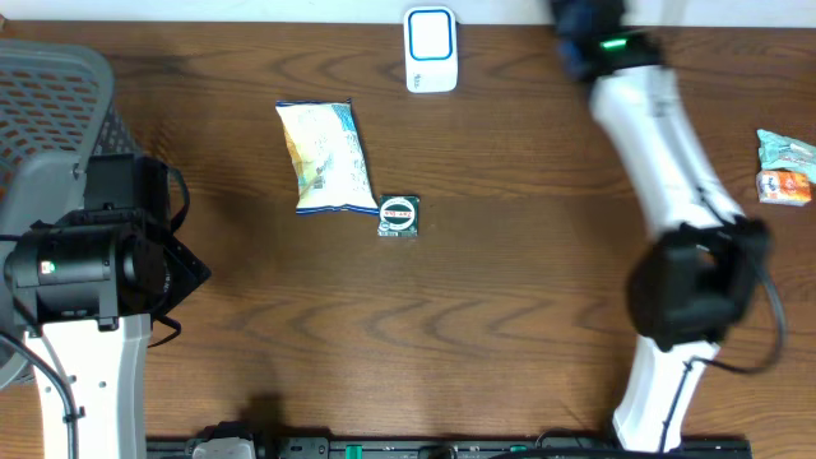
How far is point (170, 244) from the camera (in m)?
0.598
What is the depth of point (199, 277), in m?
0.596
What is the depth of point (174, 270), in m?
0.568
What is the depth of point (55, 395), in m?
0.373
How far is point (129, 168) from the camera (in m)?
0.453
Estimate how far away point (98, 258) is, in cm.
37.9
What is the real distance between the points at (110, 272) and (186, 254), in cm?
22.1
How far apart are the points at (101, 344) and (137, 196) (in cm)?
13.2
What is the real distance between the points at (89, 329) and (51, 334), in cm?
2.4
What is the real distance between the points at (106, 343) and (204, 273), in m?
0.227
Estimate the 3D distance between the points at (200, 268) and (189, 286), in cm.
3.2
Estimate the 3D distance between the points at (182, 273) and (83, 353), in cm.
20.1
